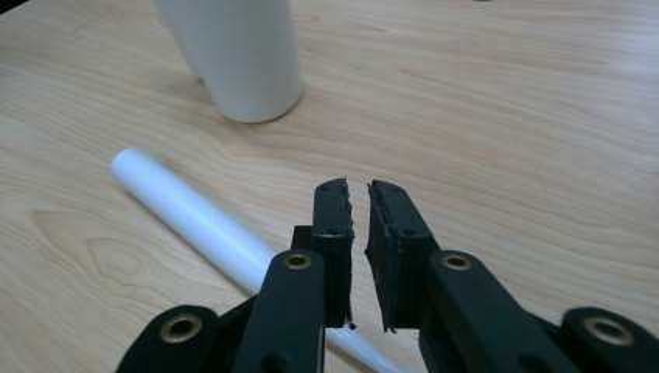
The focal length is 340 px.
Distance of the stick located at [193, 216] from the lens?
18.5 cm
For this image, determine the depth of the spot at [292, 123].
25.0 cm
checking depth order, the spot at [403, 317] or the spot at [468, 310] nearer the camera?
the spot at [468, 310]
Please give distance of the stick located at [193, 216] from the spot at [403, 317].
14.2 cm
